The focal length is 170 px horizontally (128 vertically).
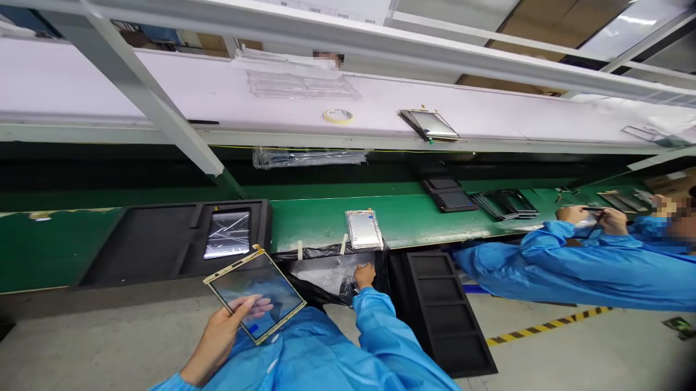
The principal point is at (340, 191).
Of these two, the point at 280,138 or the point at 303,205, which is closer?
the point at 280,138

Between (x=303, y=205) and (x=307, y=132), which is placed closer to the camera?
(x=307, y=132)

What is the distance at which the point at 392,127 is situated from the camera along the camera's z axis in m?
0.512

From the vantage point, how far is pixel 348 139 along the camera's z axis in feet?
1.546

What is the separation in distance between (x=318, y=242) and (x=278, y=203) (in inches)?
12.22

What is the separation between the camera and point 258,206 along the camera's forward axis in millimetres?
628

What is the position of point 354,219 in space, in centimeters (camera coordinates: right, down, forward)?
(6.6, 17.2, 79.0)

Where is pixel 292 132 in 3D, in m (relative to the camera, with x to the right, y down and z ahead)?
(-0.126, -0.208, 0.444)

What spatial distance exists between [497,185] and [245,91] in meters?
1.526

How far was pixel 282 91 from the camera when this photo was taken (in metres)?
0.555

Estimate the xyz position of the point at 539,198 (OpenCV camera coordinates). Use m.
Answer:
(1.359, 0.063, 1.146)

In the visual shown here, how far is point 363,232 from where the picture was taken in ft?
2.474

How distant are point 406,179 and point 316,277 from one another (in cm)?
118.4

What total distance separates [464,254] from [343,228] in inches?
37.36

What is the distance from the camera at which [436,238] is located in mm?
798

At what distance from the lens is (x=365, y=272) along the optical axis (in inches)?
24.35

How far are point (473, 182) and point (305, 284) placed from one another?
1.257 meters

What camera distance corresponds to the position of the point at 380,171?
4.612 ft

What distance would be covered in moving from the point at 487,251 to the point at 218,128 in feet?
5.020

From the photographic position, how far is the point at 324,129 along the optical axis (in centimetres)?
46.1
